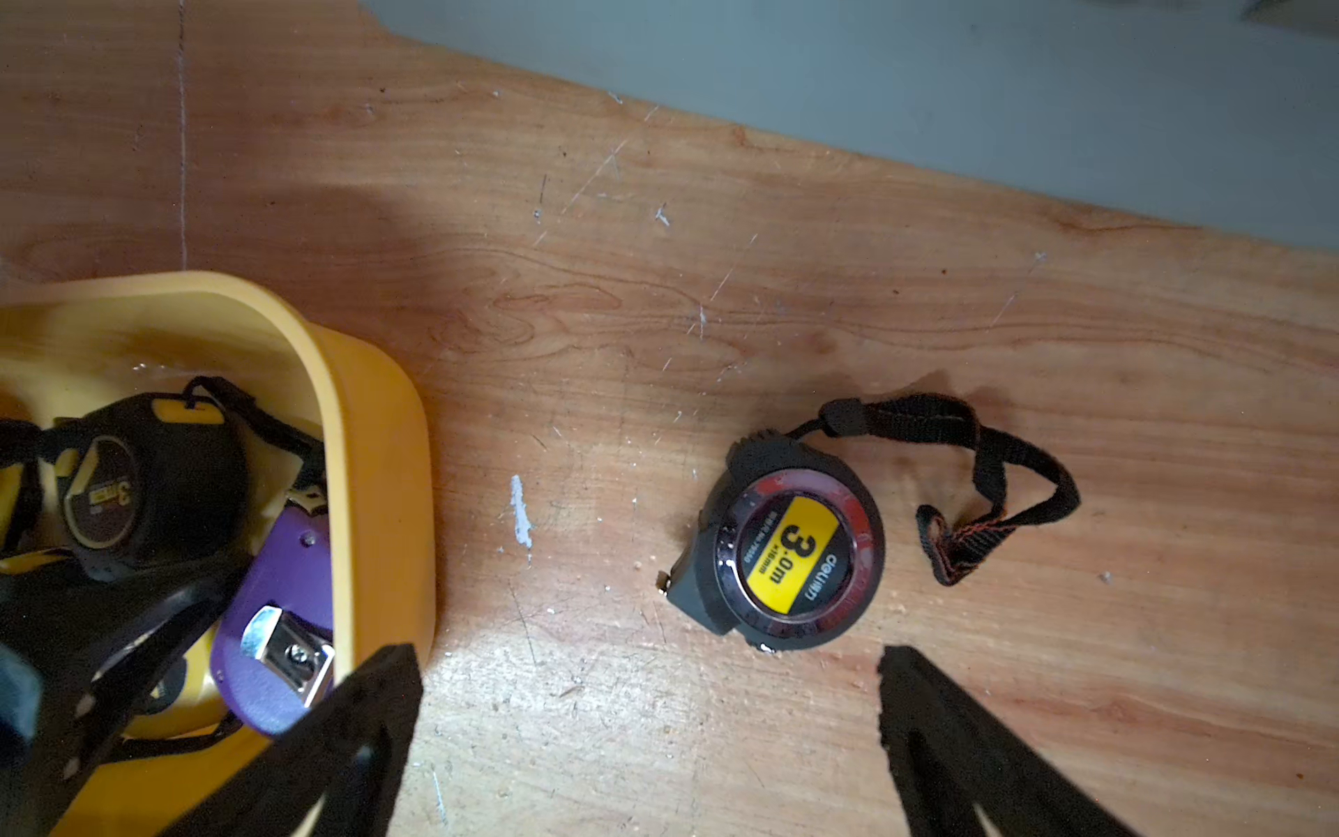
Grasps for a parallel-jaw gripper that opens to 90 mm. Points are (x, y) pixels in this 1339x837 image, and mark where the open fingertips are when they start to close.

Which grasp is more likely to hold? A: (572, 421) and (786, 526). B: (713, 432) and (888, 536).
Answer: B

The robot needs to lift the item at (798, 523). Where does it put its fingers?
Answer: [[693, 450], [888, 568]]

